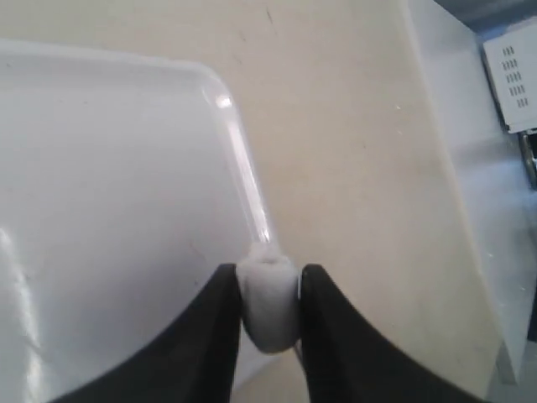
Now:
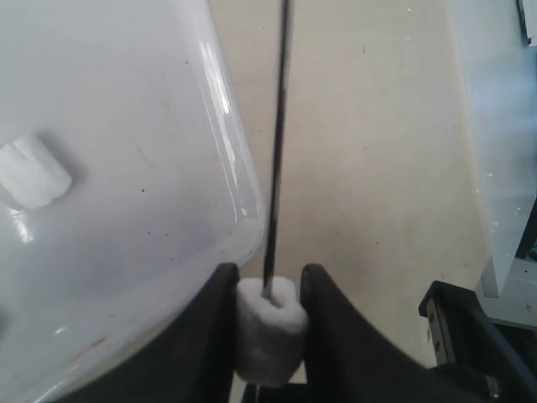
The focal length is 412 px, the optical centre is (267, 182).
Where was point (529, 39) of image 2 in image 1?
[508, 126]
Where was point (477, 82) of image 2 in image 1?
[465, 168]
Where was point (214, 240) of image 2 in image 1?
hidden
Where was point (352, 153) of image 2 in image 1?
[363, 242]
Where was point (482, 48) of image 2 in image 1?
[465, 137]
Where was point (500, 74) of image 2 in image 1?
[485, 158]
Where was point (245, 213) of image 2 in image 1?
hidden
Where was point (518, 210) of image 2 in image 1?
[522, 288]
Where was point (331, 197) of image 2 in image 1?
[347, 287]
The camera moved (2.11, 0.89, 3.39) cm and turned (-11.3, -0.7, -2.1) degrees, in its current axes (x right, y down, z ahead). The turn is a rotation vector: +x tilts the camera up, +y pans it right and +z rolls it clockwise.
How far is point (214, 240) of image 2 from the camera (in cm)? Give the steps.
Match in image 1: hidden, so can't triangulate
Depth: about 24.1 cm
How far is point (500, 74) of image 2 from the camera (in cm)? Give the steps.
Match in image 1: (485, 158)
Lens distortion: small
Corrected for the turn = (485, 158) rotated by (11.3, 0.7, 2.1) degrees = (500, 83)
Parallax in y = 83 - 74 = 9 px, too small to triangulate
Depth: about 92.3 cm
